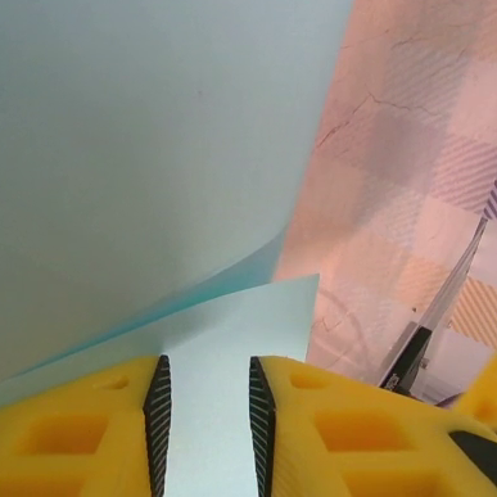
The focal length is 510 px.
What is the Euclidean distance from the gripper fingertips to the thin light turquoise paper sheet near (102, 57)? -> roughly 6.1 centimeters
